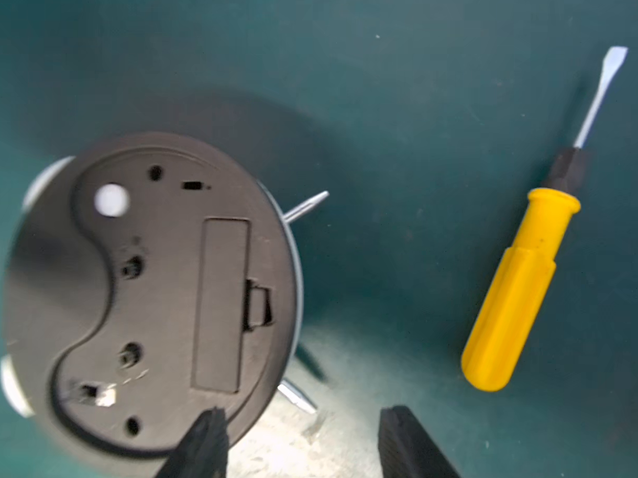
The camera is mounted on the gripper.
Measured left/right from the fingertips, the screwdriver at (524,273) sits 9 centimeters to the right.
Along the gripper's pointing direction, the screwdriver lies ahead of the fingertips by 6 centimeters.
